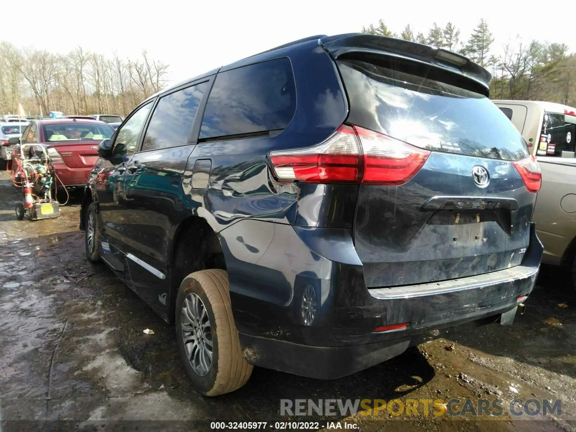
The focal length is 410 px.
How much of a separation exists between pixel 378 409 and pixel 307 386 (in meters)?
0.45

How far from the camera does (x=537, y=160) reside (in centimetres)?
409

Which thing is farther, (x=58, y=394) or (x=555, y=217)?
(x=555, y=217)

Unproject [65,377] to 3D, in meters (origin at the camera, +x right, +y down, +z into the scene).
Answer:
(-1.42, 1.04, 2.60)

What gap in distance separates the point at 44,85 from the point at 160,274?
2312 inches

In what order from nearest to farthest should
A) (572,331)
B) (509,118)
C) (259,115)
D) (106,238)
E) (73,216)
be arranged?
1. (259,115)
2. (572,331)
3. (106,238)
4. (509,118)
5. (73,216)

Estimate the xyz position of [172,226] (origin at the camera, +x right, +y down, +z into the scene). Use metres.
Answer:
(-0.74, 0.07, 2.62)

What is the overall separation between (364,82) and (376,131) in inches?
10.8

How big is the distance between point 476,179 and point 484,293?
1.92ft

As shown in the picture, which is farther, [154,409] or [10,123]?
[10,123]

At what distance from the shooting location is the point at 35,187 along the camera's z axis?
7297mm

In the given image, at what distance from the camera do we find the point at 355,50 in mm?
1922

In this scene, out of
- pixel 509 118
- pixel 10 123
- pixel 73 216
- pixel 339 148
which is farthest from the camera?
pixel 10 123

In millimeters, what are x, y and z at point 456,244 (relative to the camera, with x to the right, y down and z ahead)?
(849, 141, 2043)

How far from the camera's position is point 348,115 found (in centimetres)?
177

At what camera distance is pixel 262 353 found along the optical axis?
6.40ft

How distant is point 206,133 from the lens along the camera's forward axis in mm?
2527

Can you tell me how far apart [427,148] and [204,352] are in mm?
1659

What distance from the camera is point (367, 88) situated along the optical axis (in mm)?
1881

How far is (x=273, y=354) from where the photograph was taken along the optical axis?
191cm

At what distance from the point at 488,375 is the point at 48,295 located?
394cm

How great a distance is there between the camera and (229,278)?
2.04 m

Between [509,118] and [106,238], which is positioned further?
[509,118]
